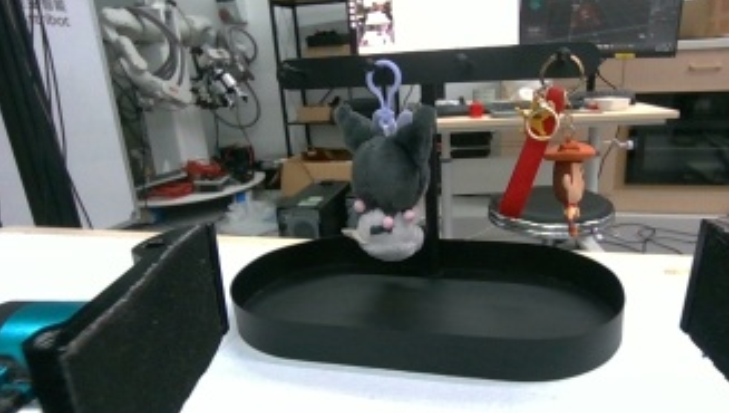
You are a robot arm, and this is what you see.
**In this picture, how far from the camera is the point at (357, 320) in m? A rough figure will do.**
0.4 m

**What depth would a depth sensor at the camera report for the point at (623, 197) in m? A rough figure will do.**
2.4 m

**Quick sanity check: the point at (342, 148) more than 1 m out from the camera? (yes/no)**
Yes

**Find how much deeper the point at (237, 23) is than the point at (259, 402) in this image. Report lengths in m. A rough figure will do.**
3.0 m

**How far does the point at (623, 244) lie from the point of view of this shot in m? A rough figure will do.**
2.0 m

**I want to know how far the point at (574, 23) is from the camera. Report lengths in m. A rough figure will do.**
1.6 m

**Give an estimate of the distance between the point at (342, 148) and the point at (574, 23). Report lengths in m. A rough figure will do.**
1.7 m

